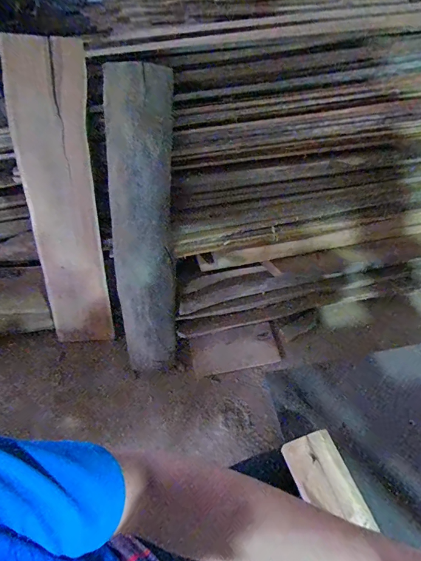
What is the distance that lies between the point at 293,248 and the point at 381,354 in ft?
2.630

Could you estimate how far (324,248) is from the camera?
140.6cm

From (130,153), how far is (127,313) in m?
0.577

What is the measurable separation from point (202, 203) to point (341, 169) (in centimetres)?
56.5

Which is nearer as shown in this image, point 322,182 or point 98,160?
point 98,160

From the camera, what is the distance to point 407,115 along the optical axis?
51.25 inches

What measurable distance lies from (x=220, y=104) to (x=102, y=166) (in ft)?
1.561

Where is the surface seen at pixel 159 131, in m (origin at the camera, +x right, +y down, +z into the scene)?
(-0.165, -0.483, 1.127)

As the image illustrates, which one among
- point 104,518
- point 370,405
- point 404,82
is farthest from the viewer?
point 404,82

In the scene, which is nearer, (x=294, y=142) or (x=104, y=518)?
(x=104, y=518)

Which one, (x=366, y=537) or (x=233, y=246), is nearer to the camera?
(x=366, y=537)

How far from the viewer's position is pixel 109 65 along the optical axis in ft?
3.204

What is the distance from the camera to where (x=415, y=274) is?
1474 mm

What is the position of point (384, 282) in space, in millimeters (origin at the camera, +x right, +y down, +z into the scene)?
(722, 7, 1465)

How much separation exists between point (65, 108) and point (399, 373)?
3.765ft

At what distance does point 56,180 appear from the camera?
1303 mm

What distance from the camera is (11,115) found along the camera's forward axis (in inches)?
38.31

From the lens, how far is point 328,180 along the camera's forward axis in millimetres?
1381

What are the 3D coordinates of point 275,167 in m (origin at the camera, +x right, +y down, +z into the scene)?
(0.249, -0.434, 1.340)

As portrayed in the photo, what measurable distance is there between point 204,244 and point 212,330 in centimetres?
34.1

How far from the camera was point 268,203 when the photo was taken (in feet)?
4.464

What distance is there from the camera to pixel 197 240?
1.310m

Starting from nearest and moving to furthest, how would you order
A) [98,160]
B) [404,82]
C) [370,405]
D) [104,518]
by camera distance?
[104,518] → [370,405] → [98,160] → [404,82]
